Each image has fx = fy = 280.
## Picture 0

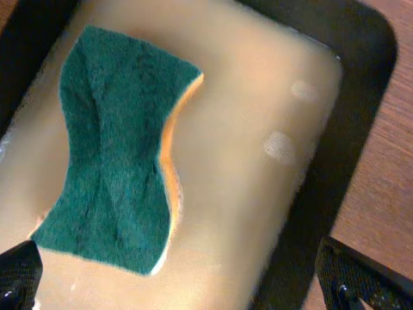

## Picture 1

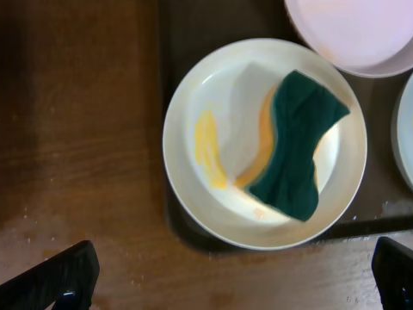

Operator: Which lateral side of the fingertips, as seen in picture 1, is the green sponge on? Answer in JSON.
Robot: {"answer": "right"}
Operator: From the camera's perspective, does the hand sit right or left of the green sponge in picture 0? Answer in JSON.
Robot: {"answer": "right"}
